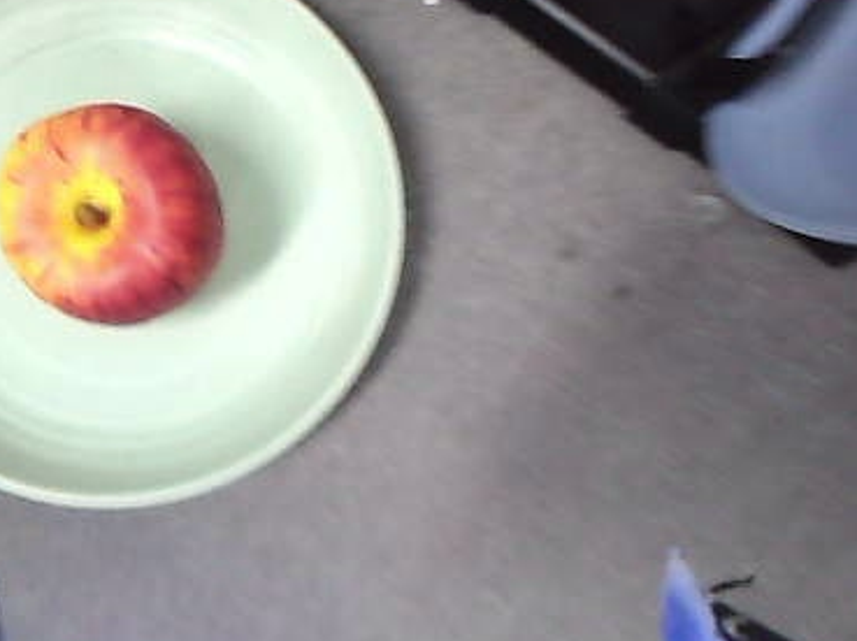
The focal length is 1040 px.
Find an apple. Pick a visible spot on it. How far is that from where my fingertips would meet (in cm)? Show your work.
Where the fingertips would meet: at (340, 609), depth ≈ 13.4 cm
Apple: at (107, 200), depth ≈ 32.9 cm
Ahead = object depth - fingertip depth = 32.9 - 13.4 = 19.5 cm
Right of the fingertips ≈ -7.3 cm
Down from the fingertips ≈ -9.1 cm
Total distance = sqrt(ahead^2 + right^2 + down^2) = sqrt(19.5^2 + (-7.3)^2 + (-9.1)^2) = 22.7 cm
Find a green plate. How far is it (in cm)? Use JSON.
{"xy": [61, 409], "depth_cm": 38.1}
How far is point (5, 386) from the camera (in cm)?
38.1
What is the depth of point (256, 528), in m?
0.38
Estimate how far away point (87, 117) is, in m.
0.34
